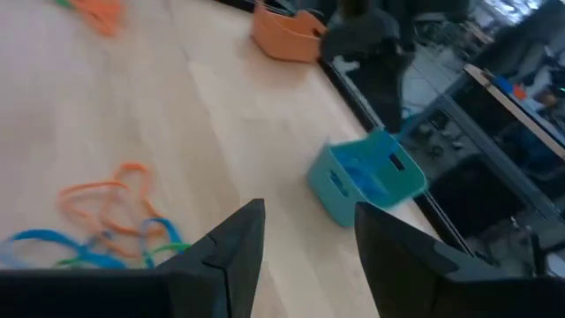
Question: Should the TCP slide left or right to align with the orange basket at 285,35?
Answer: left

Question: L/R offset to the corner teal basket at 364,170 from the tips? (in cm)
Answer: 11 centimetres right

Question: Give the up/down error between the gripper's forward axis and the orange basket at 285,35, measured in the wrist camera view. (in cm)
Answer: 8 centimetres up

Question: the depth at the corner teal basket at 364,170? (in cm)
Answer: ~42 centimetres

Question: tcp to the orange basket at 285,35 along the approach axis, how far
(in cm)
Answer: ~42 centimetres

